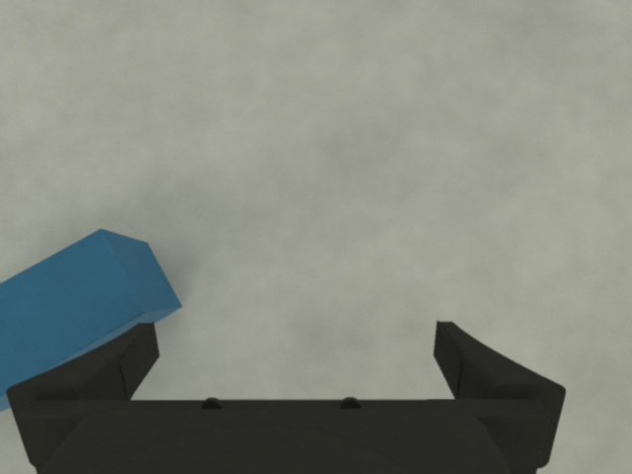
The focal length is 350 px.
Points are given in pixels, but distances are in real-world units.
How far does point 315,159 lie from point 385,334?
0.103 metres

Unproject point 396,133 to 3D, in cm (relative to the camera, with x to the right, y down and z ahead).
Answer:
(4.7, -6.0, 20.4)

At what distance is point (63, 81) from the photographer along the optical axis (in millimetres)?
202

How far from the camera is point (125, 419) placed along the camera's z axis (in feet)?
0.257

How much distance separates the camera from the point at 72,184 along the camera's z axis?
19.3 cm

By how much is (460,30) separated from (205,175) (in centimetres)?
17.7

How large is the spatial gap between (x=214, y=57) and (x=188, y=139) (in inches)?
2.07

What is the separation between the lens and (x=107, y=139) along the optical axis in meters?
0.198

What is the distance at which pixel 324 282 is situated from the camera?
190 millimetres

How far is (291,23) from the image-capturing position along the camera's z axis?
0.697ft

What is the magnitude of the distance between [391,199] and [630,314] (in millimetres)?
145

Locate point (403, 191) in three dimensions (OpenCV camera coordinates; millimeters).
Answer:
(49, -26, 199)

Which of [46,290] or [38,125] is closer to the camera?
[46,290]

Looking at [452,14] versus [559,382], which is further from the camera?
[452,14]

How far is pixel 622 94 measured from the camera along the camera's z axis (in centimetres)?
21.3

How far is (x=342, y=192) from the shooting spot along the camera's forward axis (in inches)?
7.80

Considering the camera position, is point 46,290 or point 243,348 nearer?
point 46,290
